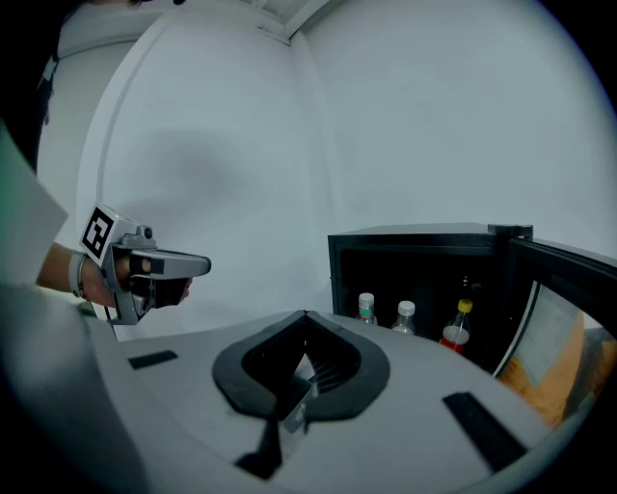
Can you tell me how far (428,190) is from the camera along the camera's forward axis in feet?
1.41

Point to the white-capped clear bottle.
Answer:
[405,316]

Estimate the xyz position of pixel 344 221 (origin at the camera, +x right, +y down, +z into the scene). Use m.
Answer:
(0.183, -0.103, 0.705)

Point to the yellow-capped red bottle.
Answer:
(459, 334)

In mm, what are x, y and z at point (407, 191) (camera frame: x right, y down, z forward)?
(388, -198, 486)

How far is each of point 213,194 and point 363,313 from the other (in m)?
0.64

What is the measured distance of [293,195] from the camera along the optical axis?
714 millimetres

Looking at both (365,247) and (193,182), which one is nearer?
(365,247)

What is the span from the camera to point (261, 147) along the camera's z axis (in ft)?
1.94

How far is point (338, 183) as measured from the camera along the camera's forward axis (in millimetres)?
673

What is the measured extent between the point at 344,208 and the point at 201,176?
62.9 centimetres

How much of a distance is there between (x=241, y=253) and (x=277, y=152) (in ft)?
1.66

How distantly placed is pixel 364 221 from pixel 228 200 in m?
0.59

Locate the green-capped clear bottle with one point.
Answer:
(366, 307)

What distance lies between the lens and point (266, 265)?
0.62 m

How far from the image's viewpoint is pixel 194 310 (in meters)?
0.42

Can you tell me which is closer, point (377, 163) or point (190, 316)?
point (190, 316)

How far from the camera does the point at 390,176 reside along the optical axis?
517mm

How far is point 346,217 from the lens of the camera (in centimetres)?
69.3

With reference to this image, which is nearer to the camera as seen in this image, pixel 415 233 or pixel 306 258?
pixel 415 233
